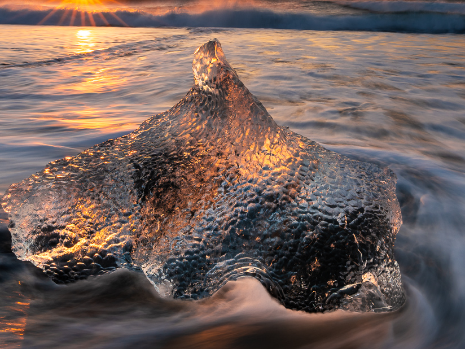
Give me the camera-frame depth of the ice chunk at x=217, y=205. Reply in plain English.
It's about 117cm away.
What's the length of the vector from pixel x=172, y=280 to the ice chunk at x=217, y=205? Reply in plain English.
Around 18cm.
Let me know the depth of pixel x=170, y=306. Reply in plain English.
Maybe 122cm.
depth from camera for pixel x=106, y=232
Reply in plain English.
Approximately 124cm.
